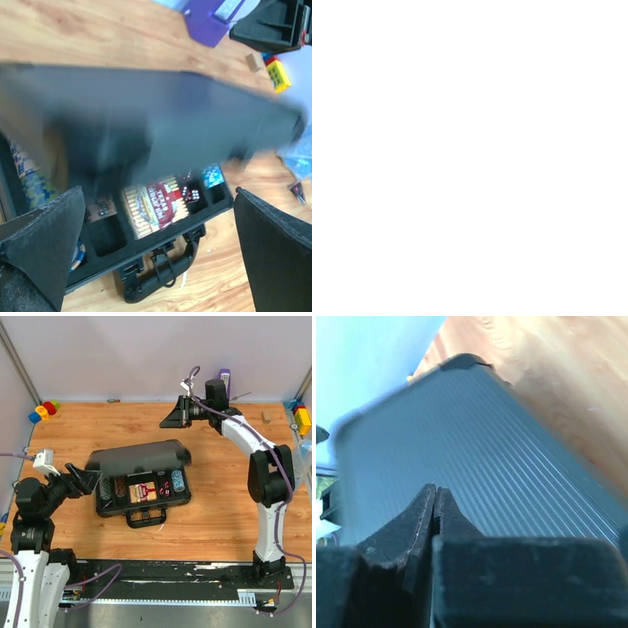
Operator: How far is the ribbed lid near [506, 464] beyond where the jaws currently end, along the gripper axis in cm? Tell me briefly.
Robot: Roughly 9.1 centimetres ahead of the tips.
Operator: distance left right from fingers to the ribbed lid near [506, 464] in cm? Tell me briefly.
Robot: Close to 5.8 centimetres to the right.
